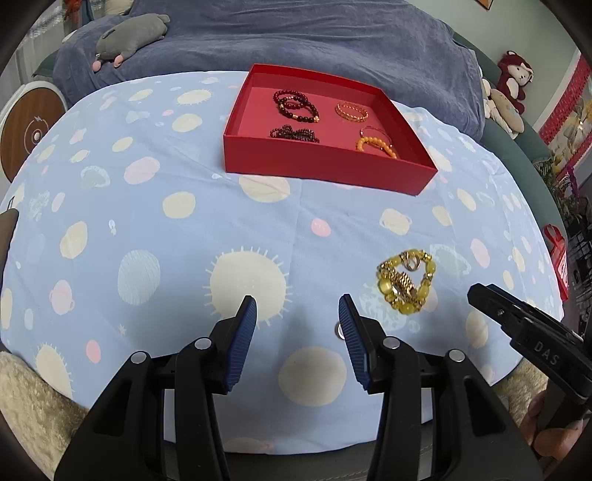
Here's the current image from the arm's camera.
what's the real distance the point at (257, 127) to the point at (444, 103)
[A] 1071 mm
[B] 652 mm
[A]
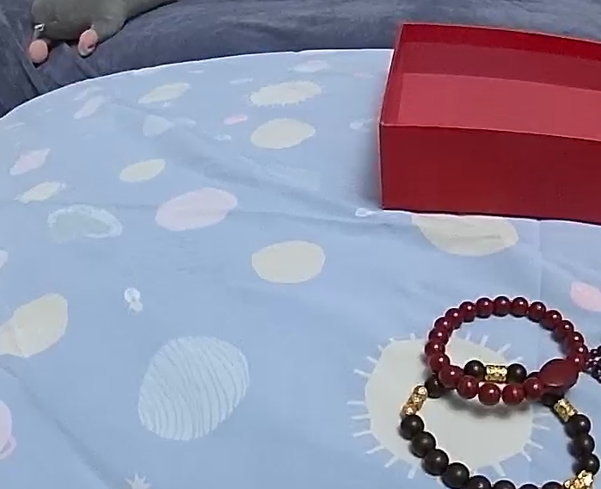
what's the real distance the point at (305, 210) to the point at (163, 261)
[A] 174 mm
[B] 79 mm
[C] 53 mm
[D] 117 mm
[B]
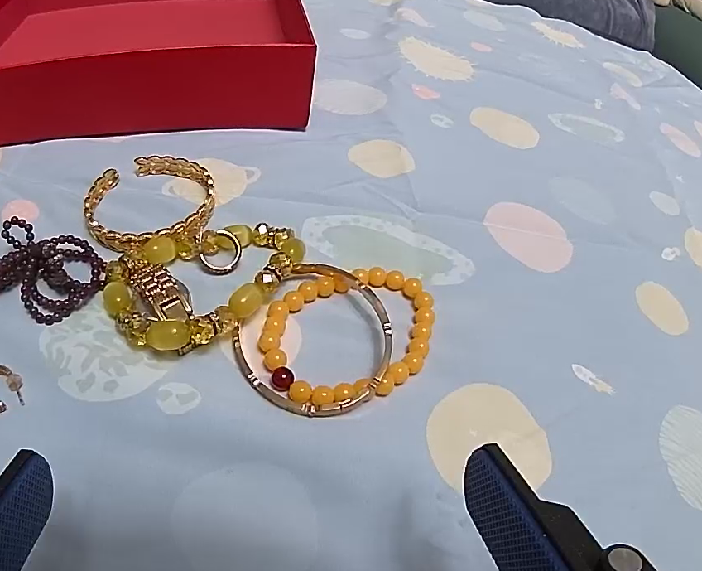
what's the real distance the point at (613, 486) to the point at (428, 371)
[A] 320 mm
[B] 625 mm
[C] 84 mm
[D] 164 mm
[C]
